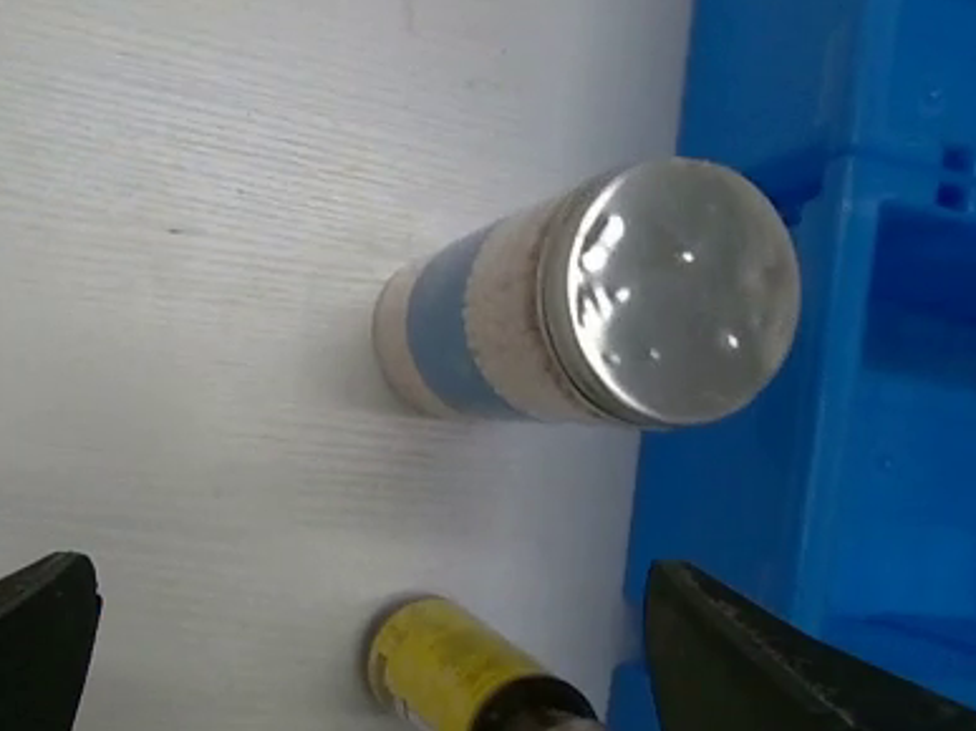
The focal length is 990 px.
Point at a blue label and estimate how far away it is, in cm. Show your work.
Location: (437, 339)
Opposite edges: (446, 247), (471, 414)
Size in pixels = sqrt((471 - 446)^2 + (414 - 247)^2) = 169 px
Actual size: about 4.8 cm
Distance = focal length * actual size / size in pixels = 990 * 4.8 / 169 = 28.1 cm
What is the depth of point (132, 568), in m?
0.324
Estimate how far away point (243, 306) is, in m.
0.329
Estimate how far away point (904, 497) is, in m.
0.407
